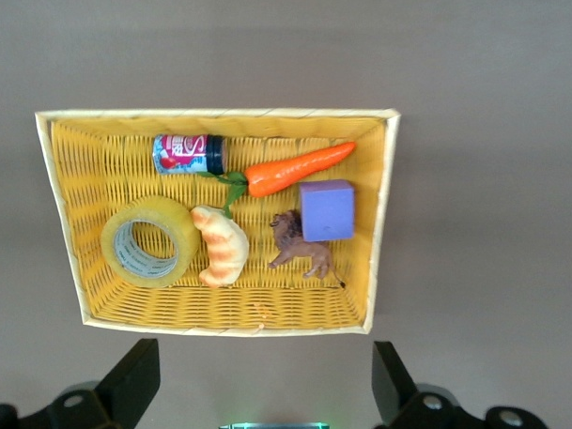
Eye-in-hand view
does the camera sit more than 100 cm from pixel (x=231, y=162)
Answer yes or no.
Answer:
no
